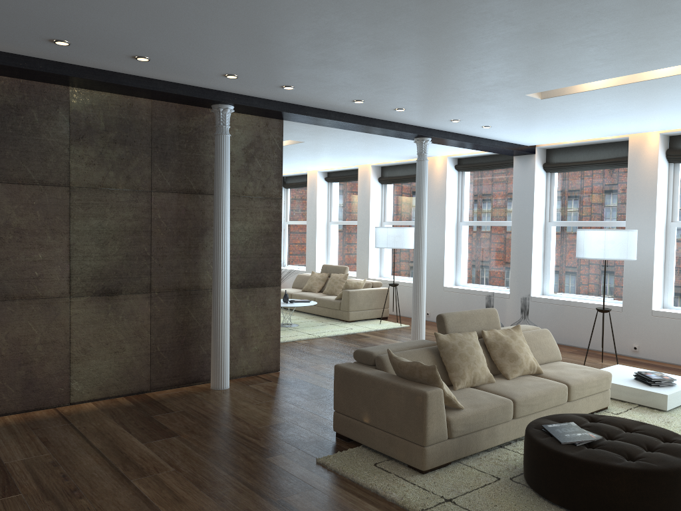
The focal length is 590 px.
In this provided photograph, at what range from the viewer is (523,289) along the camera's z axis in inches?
368

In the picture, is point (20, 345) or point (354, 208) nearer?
point (20, 345)

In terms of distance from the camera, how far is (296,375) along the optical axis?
670cm

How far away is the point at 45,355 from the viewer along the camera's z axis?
17.3ft

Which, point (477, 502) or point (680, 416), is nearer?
point (477, 502)

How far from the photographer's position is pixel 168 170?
5.91 metres

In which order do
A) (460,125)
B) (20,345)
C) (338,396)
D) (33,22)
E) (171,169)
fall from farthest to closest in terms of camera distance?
1. (460,125)
2. (171,169)
3. (20,345)
4. (338,396)
5. (33,22)

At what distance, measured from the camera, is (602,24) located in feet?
12.4

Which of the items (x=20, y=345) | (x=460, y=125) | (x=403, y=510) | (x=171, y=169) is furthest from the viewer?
(x=460, y=125)

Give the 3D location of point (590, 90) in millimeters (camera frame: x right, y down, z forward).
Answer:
(2328, -1534, 5497)

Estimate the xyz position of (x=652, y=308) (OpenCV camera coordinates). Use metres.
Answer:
(4.14, 0.70, 7.83)

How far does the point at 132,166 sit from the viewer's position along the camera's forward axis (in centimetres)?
569

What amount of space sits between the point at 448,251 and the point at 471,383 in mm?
6014

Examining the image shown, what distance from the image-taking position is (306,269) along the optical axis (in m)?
14.0

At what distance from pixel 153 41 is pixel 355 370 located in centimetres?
285

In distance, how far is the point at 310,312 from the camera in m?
11.4

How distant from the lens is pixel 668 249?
7.98 meters

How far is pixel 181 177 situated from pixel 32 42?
195cm

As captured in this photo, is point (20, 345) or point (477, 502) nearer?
point (477, 502)

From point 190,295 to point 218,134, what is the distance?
1.67 m

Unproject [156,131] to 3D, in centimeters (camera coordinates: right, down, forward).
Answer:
(-181, -122, 582)

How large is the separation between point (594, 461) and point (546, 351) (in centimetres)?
249

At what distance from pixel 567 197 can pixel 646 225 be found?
1.48m
